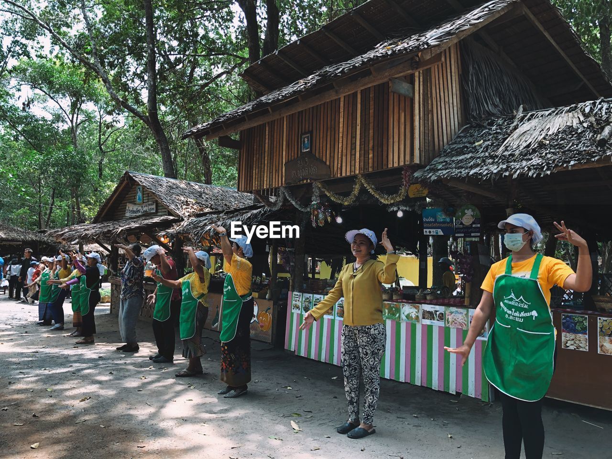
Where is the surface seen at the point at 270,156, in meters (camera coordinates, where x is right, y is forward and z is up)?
(-0.68, 8.67, 1.40)

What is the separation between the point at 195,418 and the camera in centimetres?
479

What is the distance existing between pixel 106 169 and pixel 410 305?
31598 millimetres

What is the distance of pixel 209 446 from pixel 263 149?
235 inches

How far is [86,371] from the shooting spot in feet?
22.4

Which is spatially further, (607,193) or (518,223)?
(607,193)

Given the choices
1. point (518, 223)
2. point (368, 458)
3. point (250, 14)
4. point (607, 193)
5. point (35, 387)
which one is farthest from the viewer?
point (250, 14)

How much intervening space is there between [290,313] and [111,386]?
3.33 metres

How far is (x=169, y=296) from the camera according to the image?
7.39 m

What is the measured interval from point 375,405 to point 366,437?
310 millimetres

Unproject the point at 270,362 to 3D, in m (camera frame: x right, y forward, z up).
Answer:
(-0.62, 7.80, -2.29)

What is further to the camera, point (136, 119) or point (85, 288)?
point (136, 119)

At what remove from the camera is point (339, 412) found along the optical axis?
5137 mm

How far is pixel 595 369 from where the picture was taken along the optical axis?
4.92 m

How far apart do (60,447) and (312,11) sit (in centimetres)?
1206

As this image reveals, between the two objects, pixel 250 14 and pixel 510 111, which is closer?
pixel 510 111

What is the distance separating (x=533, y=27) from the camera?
724 centimetres

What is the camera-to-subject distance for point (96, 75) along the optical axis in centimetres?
1659

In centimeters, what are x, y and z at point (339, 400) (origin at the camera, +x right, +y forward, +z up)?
(42, 566, -214)

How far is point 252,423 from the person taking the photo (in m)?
4.67

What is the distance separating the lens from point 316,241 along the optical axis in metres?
11.9

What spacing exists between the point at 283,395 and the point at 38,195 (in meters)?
31.1

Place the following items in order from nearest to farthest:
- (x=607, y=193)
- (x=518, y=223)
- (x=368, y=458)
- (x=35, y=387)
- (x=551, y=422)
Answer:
(x=518, y=223) < (x=368, y=458) < (x=551, y=422) < (x=35, y=387) < (x=607, y=193)
